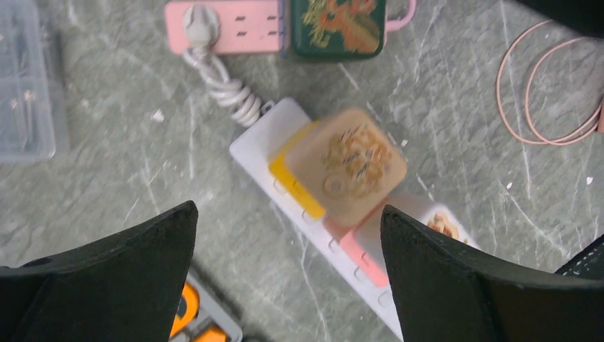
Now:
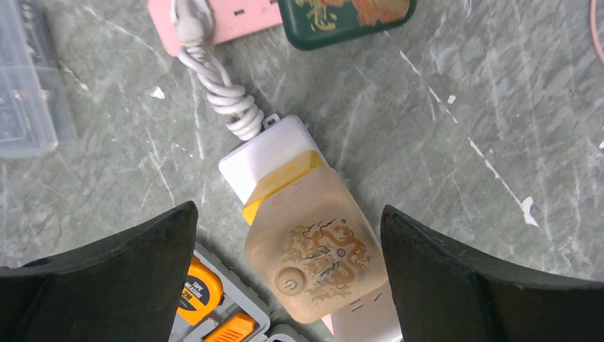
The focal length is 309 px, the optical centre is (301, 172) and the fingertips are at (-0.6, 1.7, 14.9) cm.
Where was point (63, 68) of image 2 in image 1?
[67, 84]
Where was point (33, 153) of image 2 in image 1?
[27, 160]
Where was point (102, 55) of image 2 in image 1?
[108, 78]
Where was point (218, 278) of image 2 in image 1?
[196, 292]
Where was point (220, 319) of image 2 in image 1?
[191, 335]
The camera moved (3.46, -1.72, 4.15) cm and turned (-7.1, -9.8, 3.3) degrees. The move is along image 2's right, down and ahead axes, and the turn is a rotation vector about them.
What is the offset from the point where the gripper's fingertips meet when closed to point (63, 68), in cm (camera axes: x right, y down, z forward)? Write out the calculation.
Same point in image 1: (67, 84)
Lens distortion: small
Corrected for the turn = (67, 84) rotated by (7.1, 9.8, -3.3) degrees = (129, 64)
Parallax in x = 129 - 63 = 66 px
Pixels from centre = 129 - 301 = -172 px
Depth = (focal length · move right - pixels from centre · move ahead) / parallax = (309 · 3.46 - (-172) · 4.15) / 66 = (1069.14 - (-713.8)) / 66 = 1782.94 / 66 = 27.0 cm
Right of the camera ≈ -21.2 cm
Down from the camera ≈ -9.3 cm
From the fingertips = (right, down, depth) - fingertips = (-21.2, -9.3, 27.0) - (-0.6, 1.7, 14.9) = (-20.6, -11.0, 12.1) cm
Between the fingers? no
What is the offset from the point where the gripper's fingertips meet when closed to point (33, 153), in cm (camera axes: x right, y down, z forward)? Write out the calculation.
Same point in image 1: (27, 160)
Lens distortion: small
Corrected for the turn = (27, 160) rotated by (7.1, 9.8, -3.3) degrees = (107, 138)
Parallax in x = 107 - 33 = 74 px
Pixels from centre = 107 - 301 = -194 px
Depth = (focal length · move right - pixels from centre · move ahead) / parallax = (309 · 3.46 - (-194) · 4.15) / 74 = (1069.14 - (-805.1)) / 74 = 1874.24 / 74 = 25.3 cm
Right of the camera ≈ -22.3 cm
Down from the camera ≈ -1.6 cm
From the fingertips = (right, down, depth) - fingertips = (-22.3, -1.6, 25.3) - (-0.6, 1.7, 14.9) = (-21.7, -3.3, 10.4) cm
Between the fingers? no
